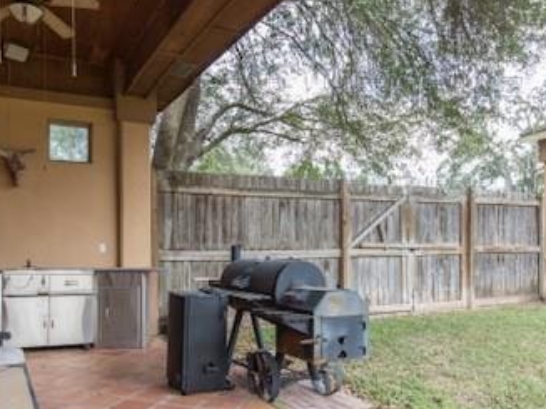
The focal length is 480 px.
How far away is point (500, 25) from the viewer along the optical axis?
5797 mm

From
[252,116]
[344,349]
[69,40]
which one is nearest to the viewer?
[344,349]

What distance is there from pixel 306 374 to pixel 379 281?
3752 millimetres

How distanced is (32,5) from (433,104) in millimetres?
4976

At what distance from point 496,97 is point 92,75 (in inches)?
205

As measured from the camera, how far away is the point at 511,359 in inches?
182

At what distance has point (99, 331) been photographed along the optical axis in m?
4.90

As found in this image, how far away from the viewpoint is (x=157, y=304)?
18.3ft

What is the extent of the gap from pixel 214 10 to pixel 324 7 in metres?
3.21

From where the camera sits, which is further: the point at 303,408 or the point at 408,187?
the point at 408,187

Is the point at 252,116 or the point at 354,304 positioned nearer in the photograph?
the point at 354,304

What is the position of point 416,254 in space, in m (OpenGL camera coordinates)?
(2.14, -0.79, -7.53)

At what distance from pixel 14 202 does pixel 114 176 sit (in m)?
1.18

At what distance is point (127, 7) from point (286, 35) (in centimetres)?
302

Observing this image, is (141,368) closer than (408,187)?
Yes

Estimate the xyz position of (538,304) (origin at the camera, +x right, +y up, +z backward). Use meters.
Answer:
(4.27, -1.67, -8.20)

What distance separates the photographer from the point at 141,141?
19.0ft

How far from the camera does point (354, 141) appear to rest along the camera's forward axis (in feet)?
26.6

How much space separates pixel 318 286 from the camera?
144 inches

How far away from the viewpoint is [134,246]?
5548mm

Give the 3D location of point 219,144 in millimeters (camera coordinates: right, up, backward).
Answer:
(-1085, 1152, -9494)

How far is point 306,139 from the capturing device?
9.04m

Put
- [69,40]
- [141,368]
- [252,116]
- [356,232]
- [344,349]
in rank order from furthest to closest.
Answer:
[252,116]
[356,232]
[69,40]
[141,368]
[344,349]
